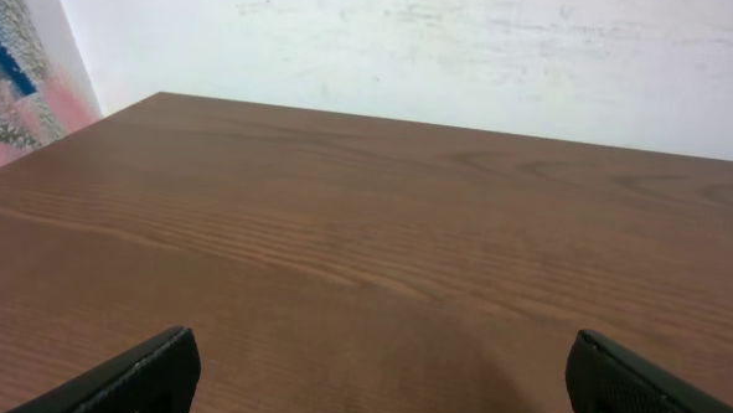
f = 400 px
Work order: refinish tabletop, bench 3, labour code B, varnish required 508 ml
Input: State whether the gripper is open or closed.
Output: It is open
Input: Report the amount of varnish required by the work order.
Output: 508 ml
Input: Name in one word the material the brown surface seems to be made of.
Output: Wood
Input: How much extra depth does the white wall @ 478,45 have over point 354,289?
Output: 24.0 cm
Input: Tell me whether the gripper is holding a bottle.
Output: No, there is nothing between the gripper's fingers.
